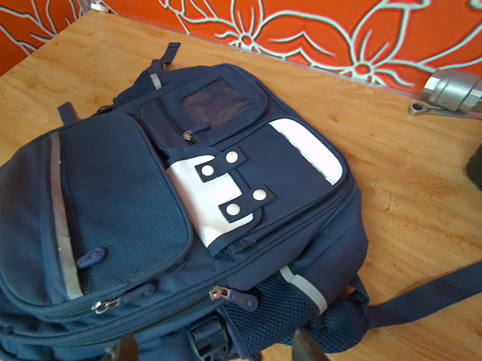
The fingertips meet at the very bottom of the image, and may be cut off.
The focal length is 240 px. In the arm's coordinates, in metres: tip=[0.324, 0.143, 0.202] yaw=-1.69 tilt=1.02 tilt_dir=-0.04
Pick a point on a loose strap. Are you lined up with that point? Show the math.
Loose strap: pixel (439, 288)
Going straight down, the gripper lands at: (233, 352)
Offset right in the image: about 0.217 m
Offset up in the image: about 0.053 m
Image right, in the arm's axes = (cos(yaw), sin(yaw)) = (cos(-1.69), sin(-1.69)) = (-0.119, -0.993)
Image up, in the arm's axes = (-sin(yaw), cos(yaw)) = (0.993, -0.119)
Move = offset right * image right + offset up * image up = 0.217 * (-0.119, -0.993) + 0.053 * (0.993, -0.119) = (0.027, -0.222) m
New position = tip + move = (0.324, 0.143) + (0.027, -0.222) = (0.351, -0.079) m
Distance to move = sqrt(0.027^2 + (-0.222)^2) = 0.224 m
Lined up (within 0.02 m)? 0.224 >= 0.02, so no
